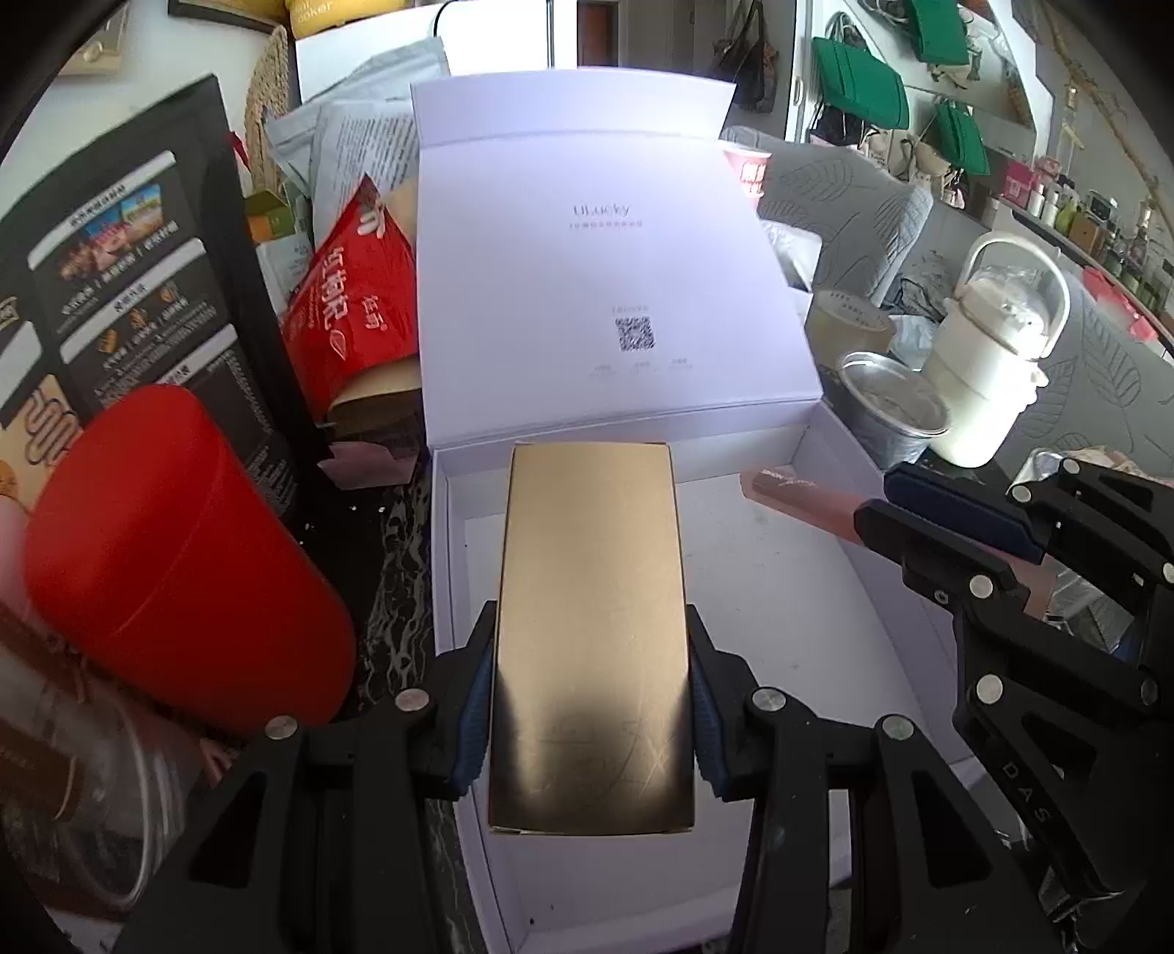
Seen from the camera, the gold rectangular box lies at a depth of 8.7 cm.
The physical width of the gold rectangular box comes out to 4.3 cm.
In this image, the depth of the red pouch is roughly 21.3 cm.
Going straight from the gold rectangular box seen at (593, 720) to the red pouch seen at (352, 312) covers 23.6 cm.
